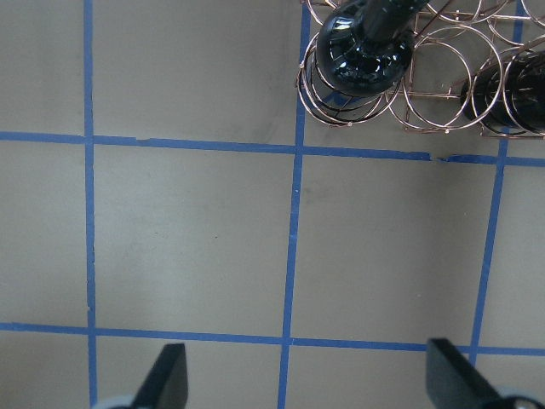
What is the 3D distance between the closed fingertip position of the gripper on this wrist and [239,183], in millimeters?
320

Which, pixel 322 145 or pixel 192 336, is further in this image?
pixel 192 336

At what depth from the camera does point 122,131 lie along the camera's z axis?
0.455 meters

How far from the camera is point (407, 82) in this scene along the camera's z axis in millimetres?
443

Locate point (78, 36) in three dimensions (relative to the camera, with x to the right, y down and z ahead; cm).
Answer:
(-22.2, -18.6, 43.8)

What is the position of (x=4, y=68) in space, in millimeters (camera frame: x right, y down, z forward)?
(-310, -152, 444)

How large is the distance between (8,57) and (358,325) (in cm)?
51.7

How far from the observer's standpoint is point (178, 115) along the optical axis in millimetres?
452

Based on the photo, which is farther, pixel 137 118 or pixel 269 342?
pixel 269 342

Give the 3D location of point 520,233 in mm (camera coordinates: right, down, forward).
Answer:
(292, 38, 471)

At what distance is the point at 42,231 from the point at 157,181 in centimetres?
15.6

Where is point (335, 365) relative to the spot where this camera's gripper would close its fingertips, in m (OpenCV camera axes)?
(0.063, 0.148, 0.341)

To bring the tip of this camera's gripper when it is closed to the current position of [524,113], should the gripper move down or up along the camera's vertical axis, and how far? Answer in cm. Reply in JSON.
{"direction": "up", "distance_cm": 13.4}

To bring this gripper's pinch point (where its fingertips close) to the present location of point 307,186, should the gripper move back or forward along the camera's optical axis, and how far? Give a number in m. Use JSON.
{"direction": "forward", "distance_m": 0.304}

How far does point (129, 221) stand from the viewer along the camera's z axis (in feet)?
1.548

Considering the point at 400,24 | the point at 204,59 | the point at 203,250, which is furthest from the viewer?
the point at 203,250

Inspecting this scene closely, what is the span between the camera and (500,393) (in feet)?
1.659

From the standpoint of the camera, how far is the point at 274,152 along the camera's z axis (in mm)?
458

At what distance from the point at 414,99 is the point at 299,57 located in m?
0.139

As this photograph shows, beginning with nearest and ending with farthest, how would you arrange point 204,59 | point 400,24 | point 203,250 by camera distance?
point 400,24
point 204,59
point 203,250

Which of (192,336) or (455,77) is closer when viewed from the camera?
(455,77)

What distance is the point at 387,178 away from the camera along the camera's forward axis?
1.515 ft

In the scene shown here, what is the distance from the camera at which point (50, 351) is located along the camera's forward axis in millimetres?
499

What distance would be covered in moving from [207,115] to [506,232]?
380 mm

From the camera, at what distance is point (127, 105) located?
1.477ft

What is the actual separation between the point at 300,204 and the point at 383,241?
0.111 meters

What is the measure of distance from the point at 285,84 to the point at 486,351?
414 millimetres
